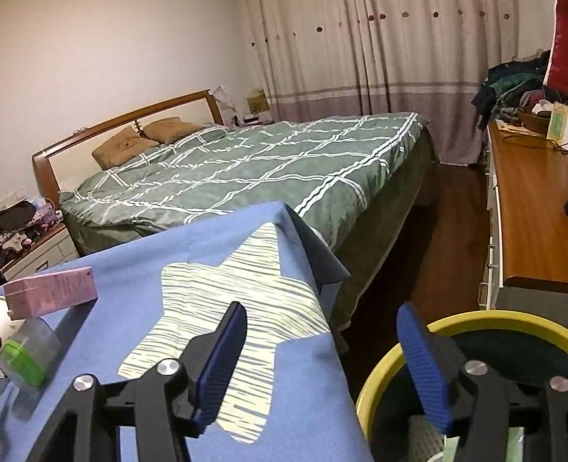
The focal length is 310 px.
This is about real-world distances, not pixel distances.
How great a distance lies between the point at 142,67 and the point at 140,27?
16.45 inches

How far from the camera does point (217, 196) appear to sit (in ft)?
3.55

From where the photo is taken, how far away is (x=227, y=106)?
3.11m

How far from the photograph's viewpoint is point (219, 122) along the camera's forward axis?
3004 mm

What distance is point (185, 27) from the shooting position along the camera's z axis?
249.3cm

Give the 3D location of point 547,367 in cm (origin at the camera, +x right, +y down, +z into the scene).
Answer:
(24.5, 13.2, 18.4)

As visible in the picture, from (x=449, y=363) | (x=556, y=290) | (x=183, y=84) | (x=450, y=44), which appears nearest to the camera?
(x=449, y=363)

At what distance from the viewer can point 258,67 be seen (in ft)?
10.27

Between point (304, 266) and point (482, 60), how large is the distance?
106.92 inches

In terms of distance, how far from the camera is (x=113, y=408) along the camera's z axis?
0.06 meters

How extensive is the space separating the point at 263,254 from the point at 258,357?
121 mm

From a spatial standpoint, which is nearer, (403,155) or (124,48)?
(403,155)

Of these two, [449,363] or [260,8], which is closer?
[449,363]

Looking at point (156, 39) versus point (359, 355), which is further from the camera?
point (156, 39)

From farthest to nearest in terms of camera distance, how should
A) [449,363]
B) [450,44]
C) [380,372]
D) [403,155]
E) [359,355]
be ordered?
1. [450,44]
2. [403,155]
3. [359,355]
4. [380,372]
5. [449,363]

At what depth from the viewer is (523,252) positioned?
45.4 cm

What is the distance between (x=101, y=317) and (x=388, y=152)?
117.0 cm

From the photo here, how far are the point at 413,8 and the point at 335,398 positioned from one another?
9.686ft

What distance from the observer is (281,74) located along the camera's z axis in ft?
9.89

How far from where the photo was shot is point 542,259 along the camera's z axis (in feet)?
1.36

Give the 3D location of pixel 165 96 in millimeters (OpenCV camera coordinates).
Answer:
(-1150, -1254, 2531)

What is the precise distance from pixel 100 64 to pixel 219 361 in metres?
2.82

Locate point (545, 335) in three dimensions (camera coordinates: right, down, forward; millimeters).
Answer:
(236, 97, 189)
